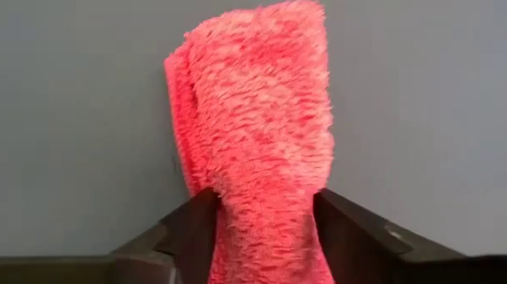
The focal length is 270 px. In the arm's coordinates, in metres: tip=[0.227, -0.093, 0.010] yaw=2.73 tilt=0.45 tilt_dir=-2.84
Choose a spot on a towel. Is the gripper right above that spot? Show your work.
Towel: at (258, 160)
Going straight down, the gripper lands at: (265, 201)
Error right in the picture ≈ -0.009 m
Error up in the picture ≈ 0.017 m
Picture right, in the arm's axes = (cos(yaw), sin(yaw)) = (cos(2.73), sin(2.73)) = (-0.916, 0.400)
Picture up, in the arm's axes = (-sin(yaw), cos(yaw)) = (-0.400, -0.916)
Move = error right × picture right + error up × picture up = -0.009 × (-0.916, 0.400) + 0.017 × (-0.400, -0.916) = (0.001, -0.019) m
Target = tip + move = (0.227, -0.093) + (0.001, -0.019) = (0.228, -0.112) m
Length of the move = √(0.001² + (-0.019)²) = 0.019 m
Lined up (within 0.02 m)? 0.019 < 0.02, so yes
